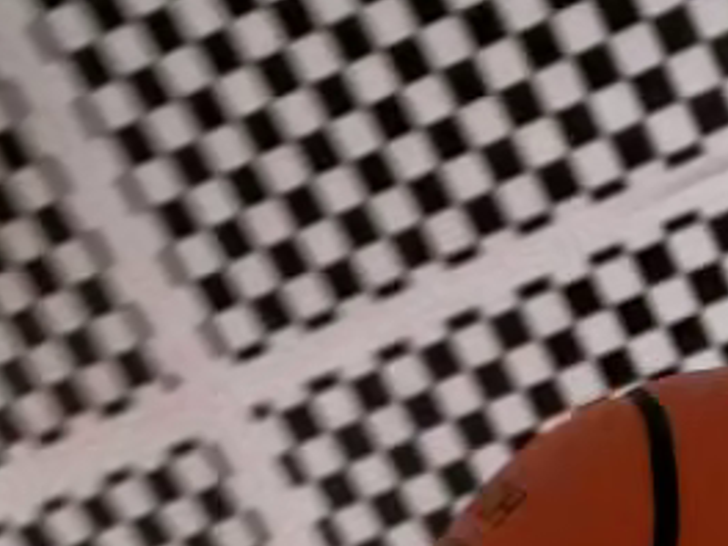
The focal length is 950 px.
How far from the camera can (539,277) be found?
5.98 inches

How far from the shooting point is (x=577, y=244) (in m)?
0.149

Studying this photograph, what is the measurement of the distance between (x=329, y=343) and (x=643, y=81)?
0.217ft

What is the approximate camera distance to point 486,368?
0.517 ft

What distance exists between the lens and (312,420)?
16.6 cm

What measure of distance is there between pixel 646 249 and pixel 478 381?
0.036 meters

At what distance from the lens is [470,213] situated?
0.497 ft

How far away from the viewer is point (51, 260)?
0.167m

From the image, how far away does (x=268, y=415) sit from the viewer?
16.7 centimetres

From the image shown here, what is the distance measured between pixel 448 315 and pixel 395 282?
1.0 cm

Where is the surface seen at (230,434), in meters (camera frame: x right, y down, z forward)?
(-0.022, 0.027, 0.169)

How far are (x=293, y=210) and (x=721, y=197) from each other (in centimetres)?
6.8

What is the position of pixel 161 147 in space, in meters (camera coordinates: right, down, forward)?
(-0.031, -0.020, 0.158)

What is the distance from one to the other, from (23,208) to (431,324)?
66 mm

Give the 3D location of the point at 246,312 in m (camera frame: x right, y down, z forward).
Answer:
(-0.018, 0.006, 0.163)

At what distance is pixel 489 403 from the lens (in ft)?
0.522

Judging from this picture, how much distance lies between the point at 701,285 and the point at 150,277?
8.9cm

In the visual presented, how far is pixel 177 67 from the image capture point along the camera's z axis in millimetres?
154
